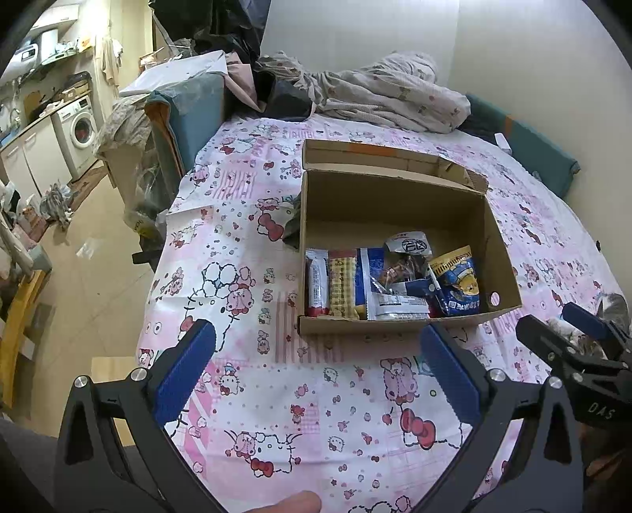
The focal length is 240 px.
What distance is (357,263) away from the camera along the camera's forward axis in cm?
31.6

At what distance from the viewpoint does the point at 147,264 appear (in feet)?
2.930

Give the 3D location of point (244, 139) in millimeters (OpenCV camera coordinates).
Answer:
(-218, -337, 647)

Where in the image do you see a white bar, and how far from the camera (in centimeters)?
[316,285], 28.8 centimeters

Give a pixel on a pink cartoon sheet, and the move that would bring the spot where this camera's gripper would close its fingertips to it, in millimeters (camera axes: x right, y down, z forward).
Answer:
[276,394], offset (-45, 120, 100)

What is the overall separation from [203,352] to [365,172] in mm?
275

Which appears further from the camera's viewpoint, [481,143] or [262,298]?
[481,143]

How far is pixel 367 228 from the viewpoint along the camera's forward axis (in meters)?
0.376

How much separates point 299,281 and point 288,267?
5.51 inches

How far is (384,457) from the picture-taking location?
18.2 centimetres

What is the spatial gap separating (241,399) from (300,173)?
464 mm

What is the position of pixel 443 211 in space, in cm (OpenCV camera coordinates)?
(20.0, -6.6, 34.6)

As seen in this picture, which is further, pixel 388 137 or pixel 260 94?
pixel 260 94

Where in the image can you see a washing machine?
(79,130)

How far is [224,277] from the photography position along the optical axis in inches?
12.94

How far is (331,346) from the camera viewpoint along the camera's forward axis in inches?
10.96

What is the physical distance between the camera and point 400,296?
0.279 meters

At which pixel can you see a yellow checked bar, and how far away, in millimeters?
(342, 284), 284 millimeters

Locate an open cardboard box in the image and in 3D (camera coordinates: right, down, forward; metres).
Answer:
(395, 205), at (0.114, -0.070, 0.342)

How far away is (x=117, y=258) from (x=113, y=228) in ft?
0.873

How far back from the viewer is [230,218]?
0.404 m

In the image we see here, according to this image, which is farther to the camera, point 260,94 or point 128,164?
point 260,94

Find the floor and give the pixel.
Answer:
[91, 276]
